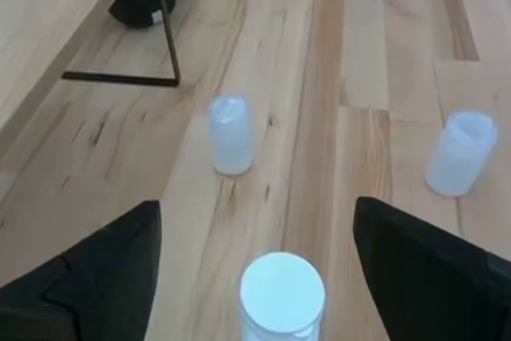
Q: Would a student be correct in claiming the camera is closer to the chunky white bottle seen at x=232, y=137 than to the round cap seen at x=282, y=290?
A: No
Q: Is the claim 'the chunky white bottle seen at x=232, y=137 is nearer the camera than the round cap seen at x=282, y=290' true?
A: No
